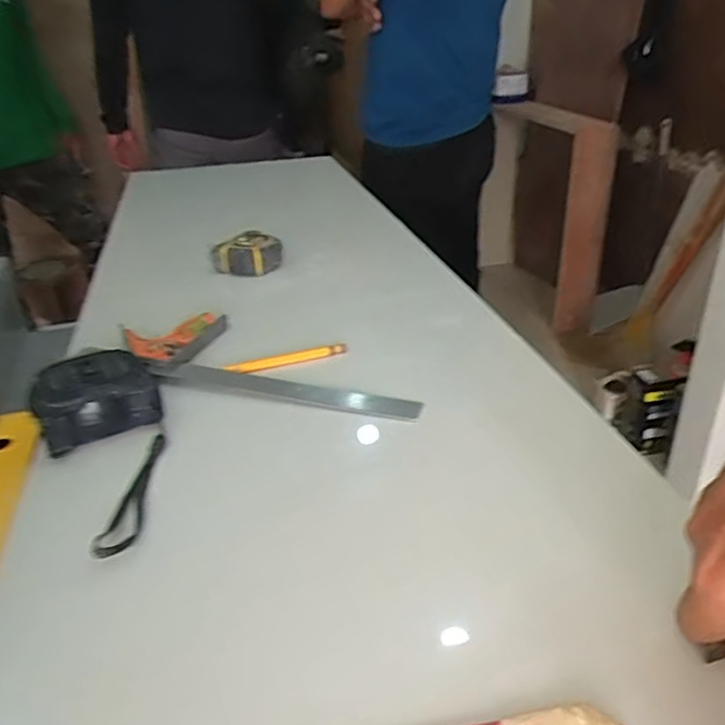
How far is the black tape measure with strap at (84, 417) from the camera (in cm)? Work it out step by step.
Edges: (53, 362), (132, 544)
Actual span: about 13.0 cm
Span in the image = sqrt((132 - 53)^2 + (544 - 362)^2) = 198 px
Focal length: about 670 px
Distance from the camera = focal length * actual span / span in the image = 670 * 13.0 / 198 = 44.0 cm
